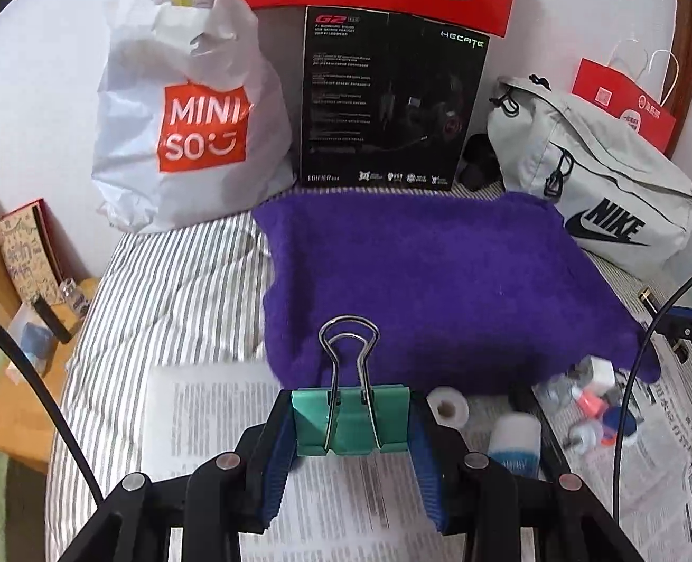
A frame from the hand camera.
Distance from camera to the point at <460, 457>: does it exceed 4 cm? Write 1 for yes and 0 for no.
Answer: 1
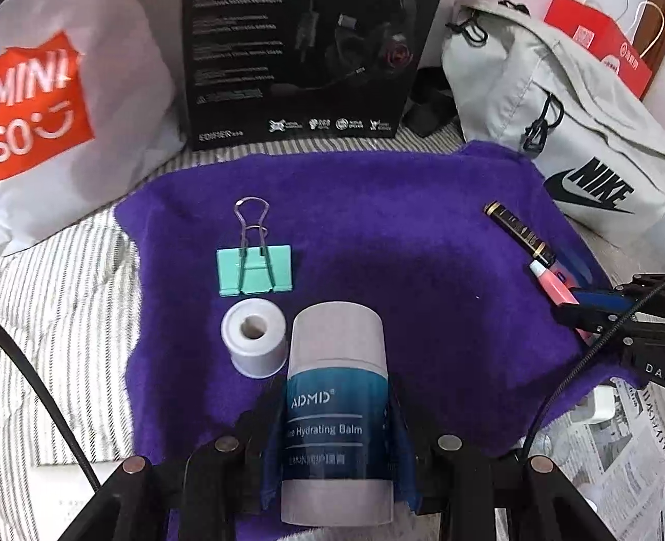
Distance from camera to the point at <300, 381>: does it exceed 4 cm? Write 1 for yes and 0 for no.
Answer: 1
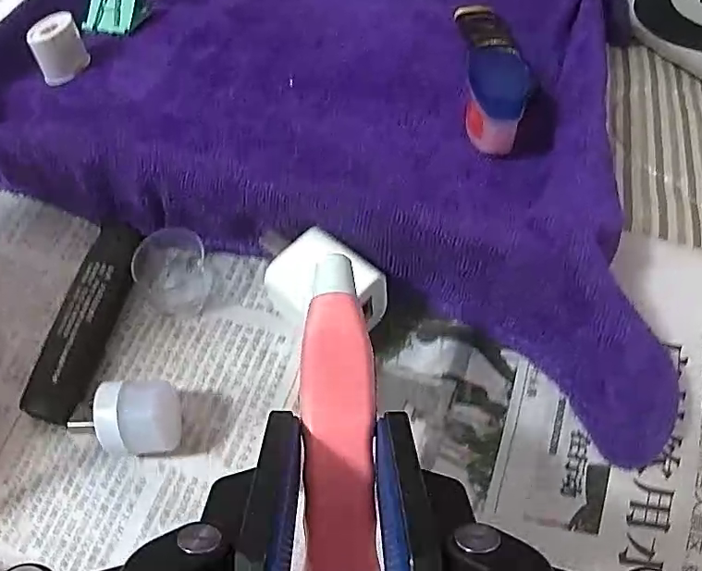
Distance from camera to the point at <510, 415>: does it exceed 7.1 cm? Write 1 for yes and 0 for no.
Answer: 1
